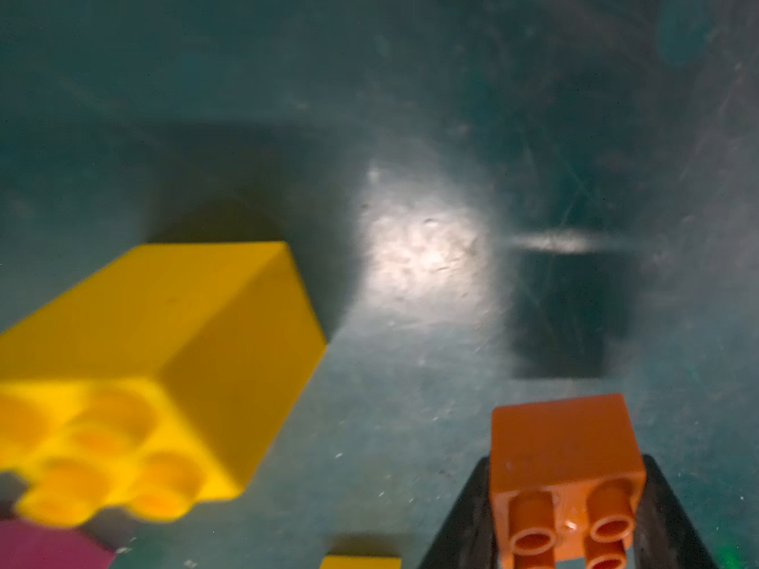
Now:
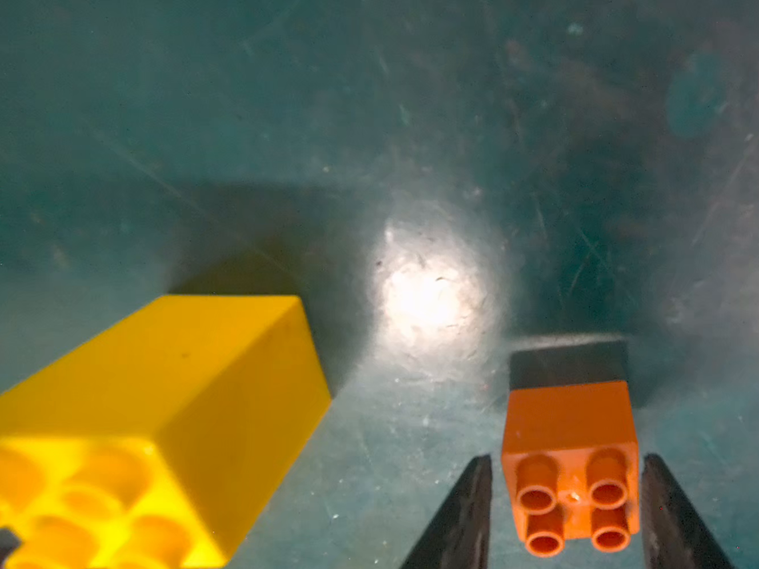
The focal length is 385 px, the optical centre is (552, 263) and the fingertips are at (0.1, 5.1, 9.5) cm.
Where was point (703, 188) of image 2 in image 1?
[692, 121]
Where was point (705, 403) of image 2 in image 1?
[689, 334]
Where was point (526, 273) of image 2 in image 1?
[515, 212]
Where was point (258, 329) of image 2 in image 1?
[246, 275]
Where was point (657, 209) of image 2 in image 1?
[646, 144]
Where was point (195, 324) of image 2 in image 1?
[179, 271]
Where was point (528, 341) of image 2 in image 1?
[519, 280]
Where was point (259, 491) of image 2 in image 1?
[267, 428]
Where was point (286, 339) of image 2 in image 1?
[275, 285]
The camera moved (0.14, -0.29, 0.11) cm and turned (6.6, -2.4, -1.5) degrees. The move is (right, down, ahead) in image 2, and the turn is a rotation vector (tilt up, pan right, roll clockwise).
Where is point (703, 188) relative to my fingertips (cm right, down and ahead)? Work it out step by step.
Match in image 1: (692, 121)
Lens distortion: small, but non-square pixels can throw off triangulation
Depth by eye ~ 8.3 cm
Right of the camera = (x - centre x) * depth / focal length = (703 - 552) * 8.3 / 385 = 3.3 cm
Down from the camera = (y - centre y) * depth / focal length = (188 - 263) * 8.3 / 385 = -1.6 cm
From the fingertips = (right, down, depth) - fingertips = (3.3, -1.6, 8.3) - (0.1, 5.1, 9.5) = (3.2, -6.7, -1.2) cm
Is that point where the fingertips would close? no
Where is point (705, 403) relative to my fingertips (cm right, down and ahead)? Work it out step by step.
Match in image 1: (689, 334)
Lens distortion: small, but non-square pixels can throw off triangulation
Depth by eye ~ 10.9 cm
Right of the camera ~ 4.3 cm
Down from the camera ~ 3.7 cm
From the fingertips = (right, down, depth) - fingertips = (4.3, 3.7, 10.9) - (0.1, 5.1, 9.5) = (4.2, -1.4, 1.4) cm
Is that point where the fingertips would close? no
